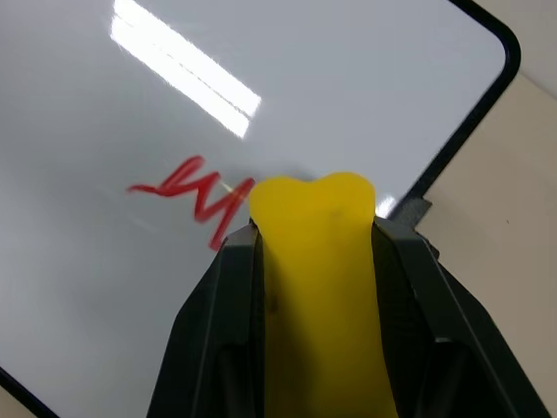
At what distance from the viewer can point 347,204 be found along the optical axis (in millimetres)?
96

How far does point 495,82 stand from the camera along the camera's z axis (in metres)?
0.117

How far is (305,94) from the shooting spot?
120mm

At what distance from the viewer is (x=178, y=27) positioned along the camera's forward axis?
12.3 cm

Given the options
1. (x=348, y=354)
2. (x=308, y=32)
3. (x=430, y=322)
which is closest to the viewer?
(x=430, y=322)

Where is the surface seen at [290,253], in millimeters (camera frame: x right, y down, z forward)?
(3, 11, 92)

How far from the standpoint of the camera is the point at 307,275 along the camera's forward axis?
91 millimetres

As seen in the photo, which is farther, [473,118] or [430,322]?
[473,118]

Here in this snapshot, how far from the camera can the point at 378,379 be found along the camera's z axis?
8.3 cm

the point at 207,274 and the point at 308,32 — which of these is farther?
the point at 308,32

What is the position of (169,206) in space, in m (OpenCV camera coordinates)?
(-0.034, -0.001, 0.122)

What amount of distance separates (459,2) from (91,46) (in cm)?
11.6

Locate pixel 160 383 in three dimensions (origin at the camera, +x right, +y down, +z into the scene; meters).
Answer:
(-0.019, 0.028, 0.061)

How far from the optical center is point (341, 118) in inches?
4.66

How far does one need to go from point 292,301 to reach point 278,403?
22 mm

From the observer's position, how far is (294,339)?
8.8cm

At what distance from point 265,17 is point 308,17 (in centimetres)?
1.4

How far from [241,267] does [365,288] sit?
31 mm

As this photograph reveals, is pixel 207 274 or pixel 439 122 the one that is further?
pixel 439 122

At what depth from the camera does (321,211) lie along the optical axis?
0.095 meters

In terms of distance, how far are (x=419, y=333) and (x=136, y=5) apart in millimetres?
127

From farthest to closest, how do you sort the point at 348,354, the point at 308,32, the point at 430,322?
1. the point at 308,32
2. the point at 348,354
3. the point at 430,322

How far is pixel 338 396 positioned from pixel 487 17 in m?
0.116
